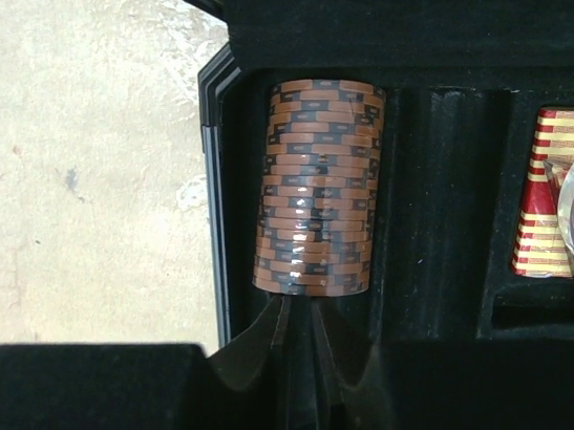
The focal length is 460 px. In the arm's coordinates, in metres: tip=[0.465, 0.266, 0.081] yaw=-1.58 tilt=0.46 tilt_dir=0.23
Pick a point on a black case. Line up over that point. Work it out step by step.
Black case: pixel (212, 135)
Spot straight below the gripper: (318, 221)
Error right in the image ~ -0.030 m
Error up in the image ~ 0.049 m
Image right, in the arm's axes = (cos(yaw), sin(yaw)) = (cos(-1.58), sin(-1.58)) = (-0.009, -1.000)
Image up, in the arm's axes = (-sin(yaw), cos(yaw)) = (1.000, -0.009)
Move = error right * image right + error up * image up = -0.030 * (-0.009, -1.000) + 0.049 * (1.000, -0.009) = (0.049, 0.030) m
Target = tip + move = (0.465, 0.266) + (0.049, 0.030) = (0.514, 0.296) m
Distance to move = sqrt(0.049**2 + 0.030**2) = 0.057 m
Lined up to begin with (within 0.02 m)? 0.057 >= 0.02, so no
